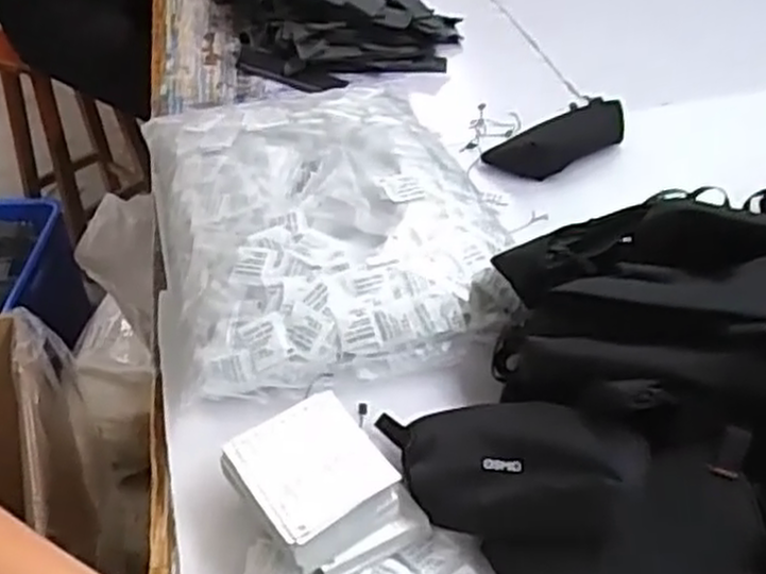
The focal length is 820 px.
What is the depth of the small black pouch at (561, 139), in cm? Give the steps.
Opposite edges: (490, 167), (621, 103)
Actual size ~ 18.4 cm
Apparent size = sqrt((621 - 490)**2 + (167 - 103)**2) = 146 px
Depth = focal length * actual size / apparent size = 820 * 18.4 / 146 = 103.3 cm
